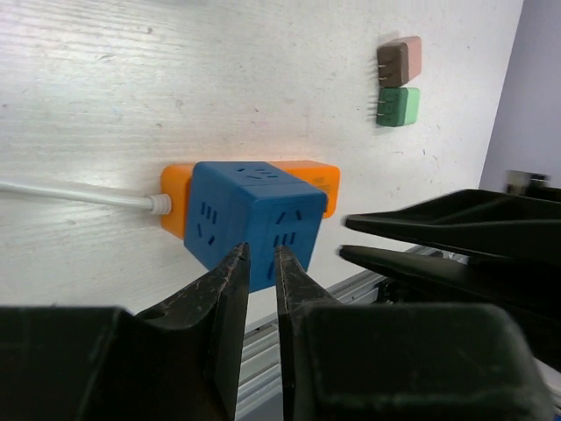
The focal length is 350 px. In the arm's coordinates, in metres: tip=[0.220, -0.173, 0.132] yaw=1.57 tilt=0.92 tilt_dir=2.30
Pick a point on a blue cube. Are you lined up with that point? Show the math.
Blue cube: pixel (254, 203)
Going straight down, the gripper lands at: (152, 202)
Offset right in the image ≈ 0.016 m
Offset up in the image ≈ 0.014 m
Image right, in the arm's axes = (cos(yaw), sin(yaw)) = (cos(1.57), sin(1.57)) = (0.001, 1.000)
Image up, in the arm's axes = (-sin(yaw), cos(yaw)) = (-1.000, 0.001)
Move = offset right × image right + offset up × image up = 0.016 × (0.001, 1.000) + 0.014 × (-1.000, 0.001) = (-0.014, 0.016) m
Target = tip + move = (0.220, -0.173) + (-0.014, 0.016) = (0.206, -0.157) m
Distance to move = √((-0.014)² + 0.016²) = 0.021 m
Lined up (within 0.02 m)? 0.021 ≥ 0.02, so no
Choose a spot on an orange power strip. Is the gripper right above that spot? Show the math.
Orange power strip: pixel (324, 175)
Going straight down, the gripper lands at: (152, 202)
Offset right in the image ≈ 0.147 m
Offset up in the image ≈ -0.001 m
Image right, in the arm's axes = (cos(yaw), sin(yaw)) = (cos(1.57), sin(1.57)) = (0.001, 1.000)
Image up, in the arm's axes = (-sin(yaw), cos(yaw)) = (-1.000, 0.001)
Move = offset right × image right + offset up × image up = 0.147 × (0.001, 1.000) + (-0.001) × (-1.000, 0.001) = (0.001, 0.147) m
Target = tip + move = (0.220, -0.173) + (0.001, 0.147) = (0.221, -0.026) m
Distance to move = √(0.001² + 0.147²) = 0.147 m
Lined up (within 0.02 m)? 0.147 ≥ 0.02, so no
